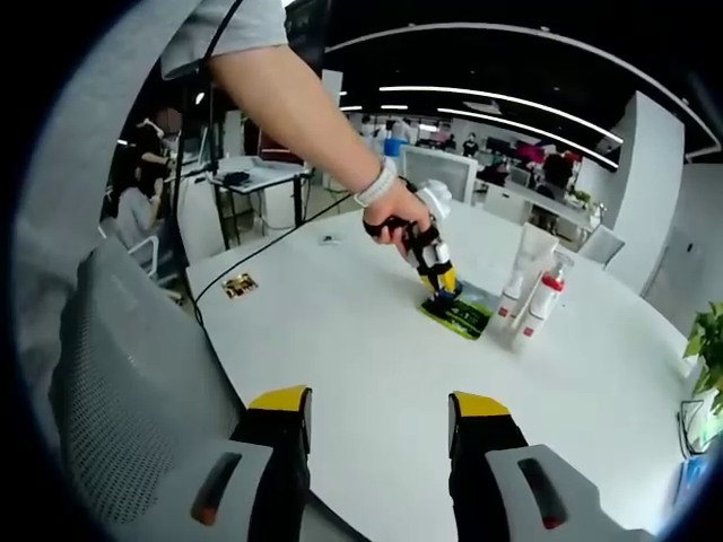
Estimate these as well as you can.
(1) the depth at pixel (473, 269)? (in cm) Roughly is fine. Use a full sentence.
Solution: The camera is separated from pixel (473, 269) by 54 centimetres.
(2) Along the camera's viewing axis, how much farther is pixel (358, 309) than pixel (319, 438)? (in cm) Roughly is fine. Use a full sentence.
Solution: In this image, pixel (358, 309) is behind pixel (319, 438) by roughly 18 centimetres.
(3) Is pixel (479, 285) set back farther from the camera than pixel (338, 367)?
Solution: yep
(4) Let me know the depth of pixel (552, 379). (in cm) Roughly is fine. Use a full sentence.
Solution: Pixel (552, 379) appears at a camera distance of 28 centimetres.
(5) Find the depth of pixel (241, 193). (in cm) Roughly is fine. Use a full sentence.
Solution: The camera is separated from pixel (241, 193) by 57 centimetres.
